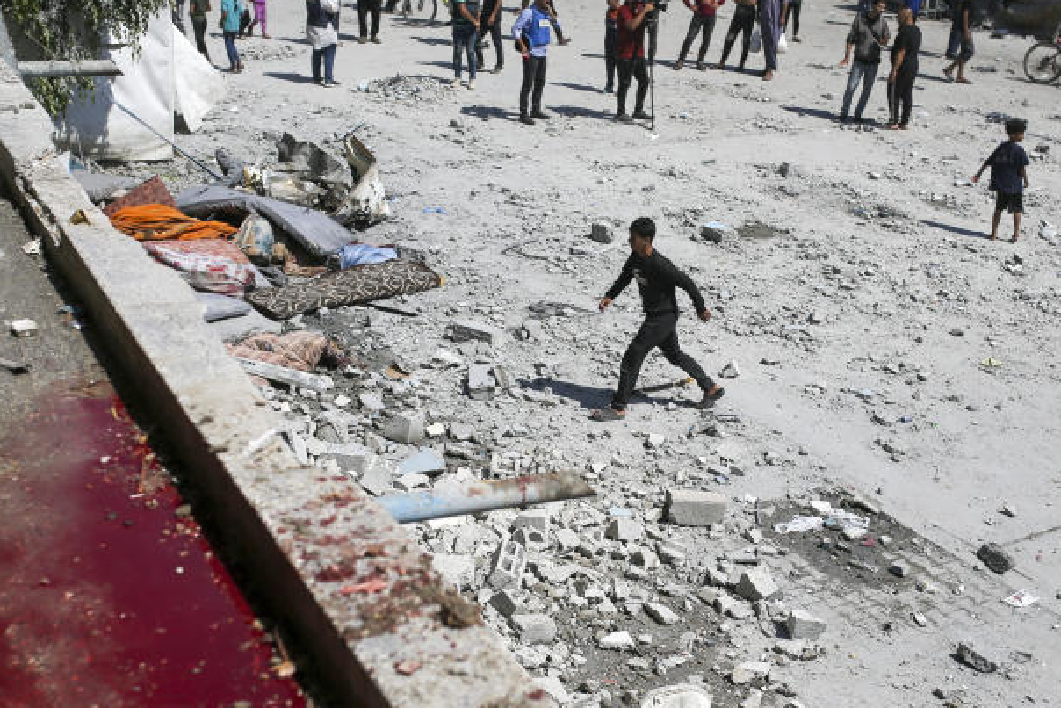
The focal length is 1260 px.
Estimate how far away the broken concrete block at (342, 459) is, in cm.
772.7
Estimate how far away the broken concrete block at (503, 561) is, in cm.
683.6
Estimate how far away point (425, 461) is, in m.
7.898
